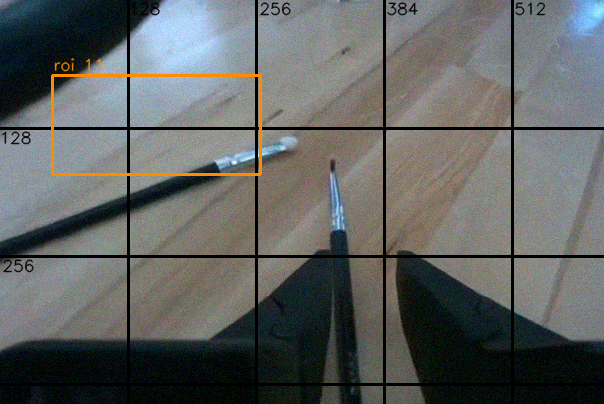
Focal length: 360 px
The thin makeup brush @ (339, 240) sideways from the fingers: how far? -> left: 0.008m
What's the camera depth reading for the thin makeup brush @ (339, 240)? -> 0.136m
